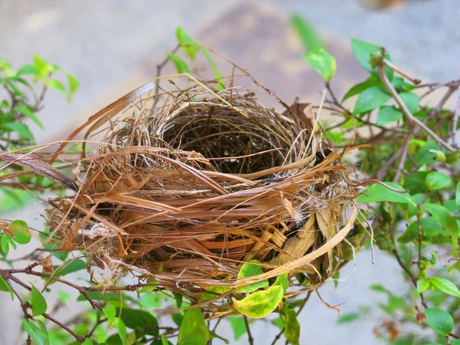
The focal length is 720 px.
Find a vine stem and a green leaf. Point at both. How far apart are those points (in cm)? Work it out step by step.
Vine stem: pixel (407, 110), depth ≈ 31.1 cm
Green leaf: pixel (384, 194), depth ≈ 27.2 cm
Gap in the image plane ≈ 4.0 cm
Depth gap = 31.1 - 27.2 = 3.9 cm
Distance = sqrt(gap in the image plane^2 + depth gap^2) = sqrt(4.0^2 + 3.9^2) = 5.6 cm
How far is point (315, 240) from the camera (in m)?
0.259
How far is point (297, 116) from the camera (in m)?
0.292
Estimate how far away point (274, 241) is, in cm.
25.0
